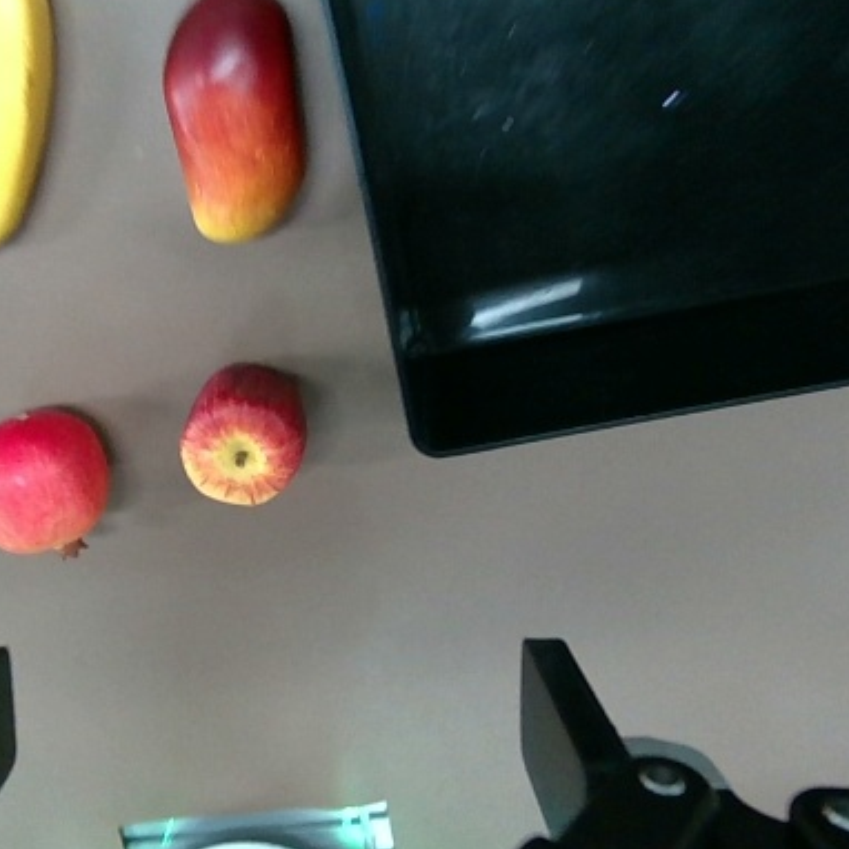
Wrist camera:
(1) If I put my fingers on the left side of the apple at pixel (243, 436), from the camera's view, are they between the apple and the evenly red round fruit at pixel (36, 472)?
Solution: yes
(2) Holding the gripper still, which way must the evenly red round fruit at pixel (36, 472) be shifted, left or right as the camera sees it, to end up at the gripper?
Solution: right
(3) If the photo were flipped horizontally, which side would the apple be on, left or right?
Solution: right
